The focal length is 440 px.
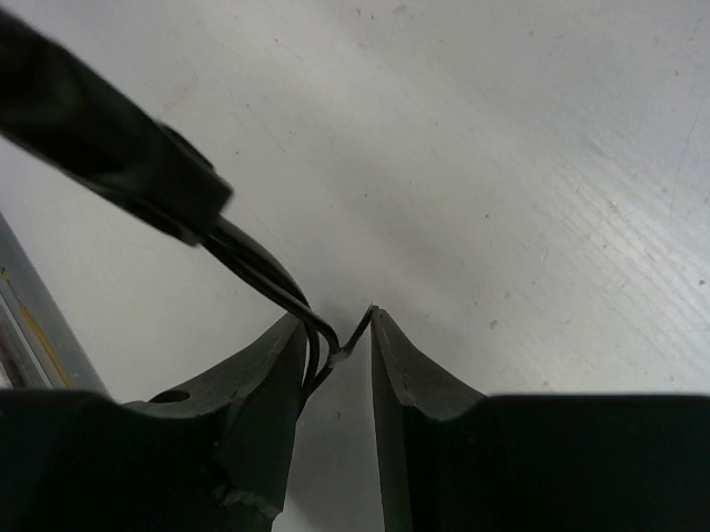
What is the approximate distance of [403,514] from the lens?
7.5 cm

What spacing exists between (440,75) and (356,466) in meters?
0.16

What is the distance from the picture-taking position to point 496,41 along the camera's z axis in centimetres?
18.3

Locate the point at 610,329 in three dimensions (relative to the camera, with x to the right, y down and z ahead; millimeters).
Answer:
(89, 20, 151)

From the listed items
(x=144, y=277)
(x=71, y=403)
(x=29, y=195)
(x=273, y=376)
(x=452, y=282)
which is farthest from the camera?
(x=29, y=195)

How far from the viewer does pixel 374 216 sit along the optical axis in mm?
175

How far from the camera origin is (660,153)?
16.1 cm

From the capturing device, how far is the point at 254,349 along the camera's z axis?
4.15 inches

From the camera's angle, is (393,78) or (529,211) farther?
(393,78)

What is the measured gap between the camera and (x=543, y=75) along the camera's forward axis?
176 mm

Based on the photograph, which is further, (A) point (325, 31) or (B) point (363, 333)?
(A) point (325, 31)

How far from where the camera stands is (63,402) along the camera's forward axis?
0.03 meters

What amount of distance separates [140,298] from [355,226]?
97mm

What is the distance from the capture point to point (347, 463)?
6.12 inches

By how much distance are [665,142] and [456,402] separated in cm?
15.0

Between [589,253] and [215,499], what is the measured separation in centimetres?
14.7

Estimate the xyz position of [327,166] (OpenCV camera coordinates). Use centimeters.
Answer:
(-1.2, -4.5, 18.3)
